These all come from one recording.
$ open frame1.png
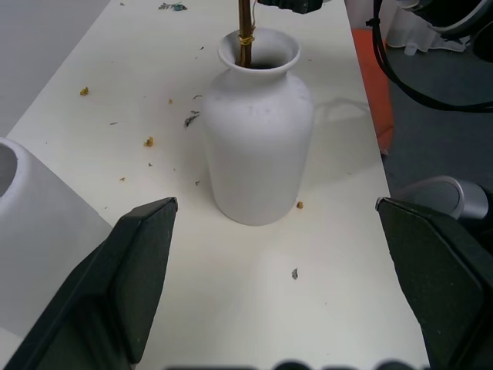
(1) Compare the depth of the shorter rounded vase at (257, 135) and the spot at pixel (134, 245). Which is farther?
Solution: shorter rounded vase at (257, 135)
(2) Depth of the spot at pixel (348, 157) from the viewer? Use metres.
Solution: 0.292
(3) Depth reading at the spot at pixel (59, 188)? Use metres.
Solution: 0.132
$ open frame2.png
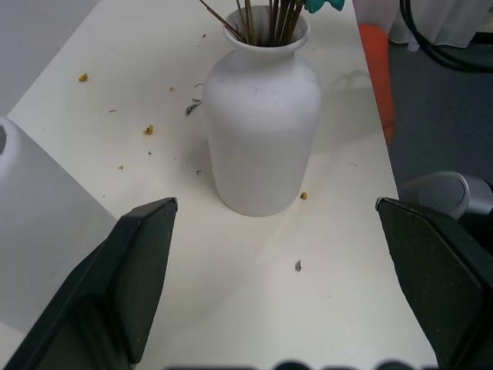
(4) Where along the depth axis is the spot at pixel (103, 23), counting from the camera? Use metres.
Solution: 0.412
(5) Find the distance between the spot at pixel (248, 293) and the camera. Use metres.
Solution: 0.206
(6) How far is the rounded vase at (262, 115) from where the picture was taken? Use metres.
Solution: 0.164
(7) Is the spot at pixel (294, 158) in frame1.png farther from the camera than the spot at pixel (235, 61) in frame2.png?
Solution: yes
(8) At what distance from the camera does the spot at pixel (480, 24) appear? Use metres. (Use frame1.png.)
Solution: 0.274
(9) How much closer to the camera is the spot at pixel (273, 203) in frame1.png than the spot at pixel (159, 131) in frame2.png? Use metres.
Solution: 0.069
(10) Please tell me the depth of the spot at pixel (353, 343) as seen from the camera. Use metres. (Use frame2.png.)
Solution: 0.188
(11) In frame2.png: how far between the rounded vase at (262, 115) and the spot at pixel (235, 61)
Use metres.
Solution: 0.033
